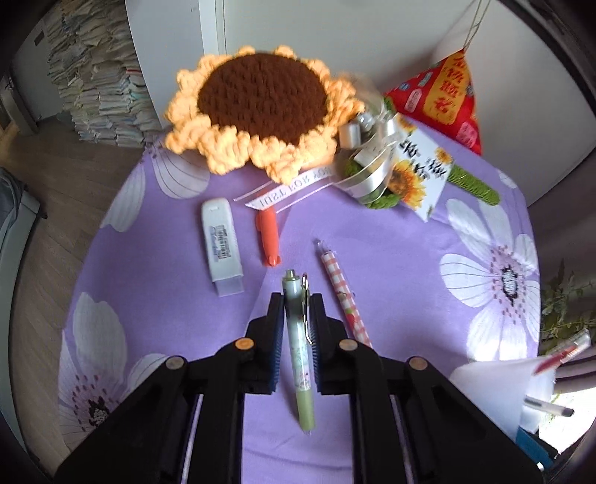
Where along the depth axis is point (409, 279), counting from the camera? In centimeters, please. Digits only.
18.2
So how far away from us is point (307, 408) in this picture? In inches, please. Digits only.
4.8
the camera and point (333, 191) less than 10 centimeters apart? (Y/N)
N
